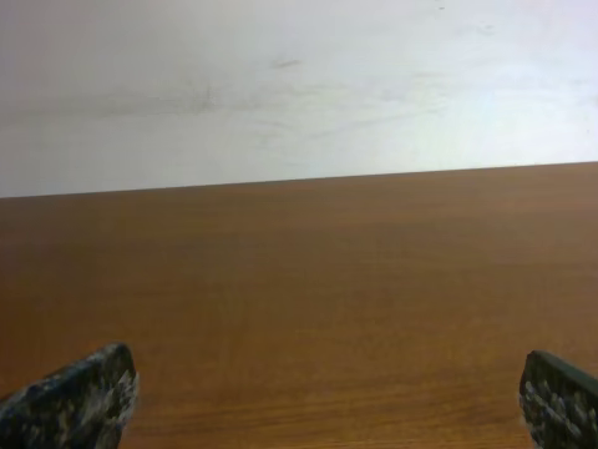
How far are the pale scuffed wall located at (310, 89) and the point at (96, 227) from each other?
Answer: 13.4 inches
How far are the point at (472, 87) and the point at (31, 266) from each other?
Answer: 23.7 inches
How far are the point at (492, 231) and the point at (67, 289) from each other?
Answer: 18.3 inches
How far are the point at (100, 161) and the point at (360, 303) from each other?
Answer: 18.6 inches
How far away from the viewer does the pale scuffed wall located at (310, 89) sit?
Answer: 22.3 inches
